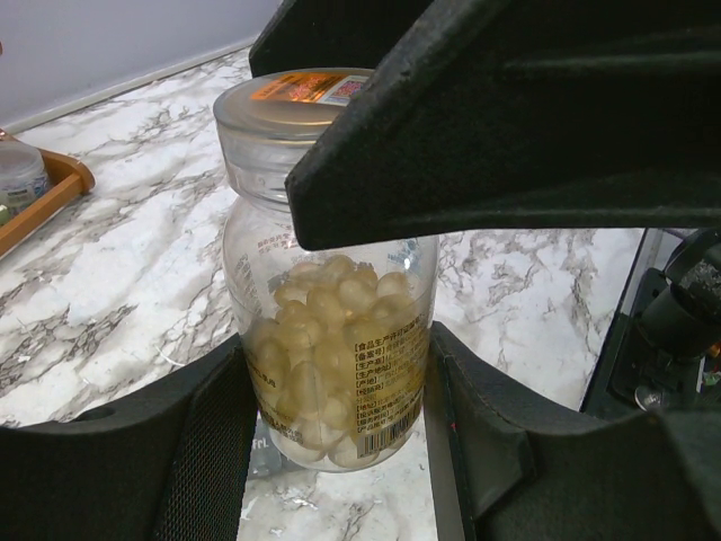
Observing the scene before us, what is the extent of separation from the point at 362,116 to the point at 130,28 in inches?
29.89

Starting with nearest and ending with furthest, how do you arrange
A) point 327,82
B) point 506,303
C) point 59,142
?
1. point 327,82
2. point 506,303
3. point 59,142

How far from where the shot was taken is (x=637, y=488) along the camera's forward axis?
0.040 meters

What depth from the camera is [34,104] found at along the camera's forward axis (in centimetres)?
58.6

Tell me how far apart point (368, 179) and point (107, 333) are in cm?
39.3

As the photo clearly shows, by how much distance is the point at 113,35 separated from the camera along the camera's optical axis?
625 millimetres

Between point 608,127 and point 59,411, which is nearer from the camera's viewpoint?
point 608,127

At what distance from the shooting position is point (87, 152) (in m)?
0.535

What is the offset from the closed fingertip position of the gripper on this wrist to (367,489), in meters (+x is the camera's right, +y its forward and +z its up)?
(0.009, 0.173, -0.138)

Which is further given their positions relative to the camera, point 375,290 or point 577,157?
point 375,290

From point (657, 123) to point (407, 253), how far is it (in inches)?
1.96

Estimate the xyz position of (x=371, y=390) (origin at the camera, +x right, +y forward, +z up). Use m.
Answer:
(0.002, 0.103, -0.026)

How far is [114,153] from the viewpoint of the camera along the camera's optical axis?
539mm

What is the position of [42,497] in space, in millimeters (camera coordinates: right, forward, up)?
(-36, 48, -24)

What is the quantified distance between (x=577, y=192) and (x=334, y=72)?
5.5 cm

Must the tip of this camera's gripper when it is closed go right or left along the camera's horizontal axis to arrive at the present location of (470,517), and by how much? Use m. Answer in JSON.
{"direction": "right", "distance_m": 0.028}

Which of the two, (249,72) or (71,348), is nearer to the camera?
(71,348)

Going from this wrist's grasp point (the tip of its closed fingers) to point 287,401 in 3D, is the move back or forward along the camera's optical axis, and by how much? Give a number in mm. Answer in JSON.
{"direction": "back", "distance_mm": 43}

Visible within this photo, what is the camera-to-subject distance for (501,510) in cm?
6.8

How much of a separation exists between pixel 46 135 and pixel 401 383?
0.634 meters

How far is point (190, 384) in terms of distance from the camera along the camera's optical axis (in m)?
0.090

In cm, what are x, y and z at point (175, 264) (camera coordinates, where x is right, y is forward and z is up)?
(-18.9, 43.8, 1.2)

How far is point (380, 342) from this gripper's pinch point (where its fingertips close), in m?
0.053

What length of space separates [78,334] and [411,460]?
29.8 cm

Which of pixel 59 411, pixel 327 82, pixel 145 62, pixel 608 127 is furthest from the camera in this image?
pixel 145 62

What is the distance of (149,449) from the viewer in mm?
65

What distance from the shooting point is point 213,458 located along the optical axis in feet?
0.308
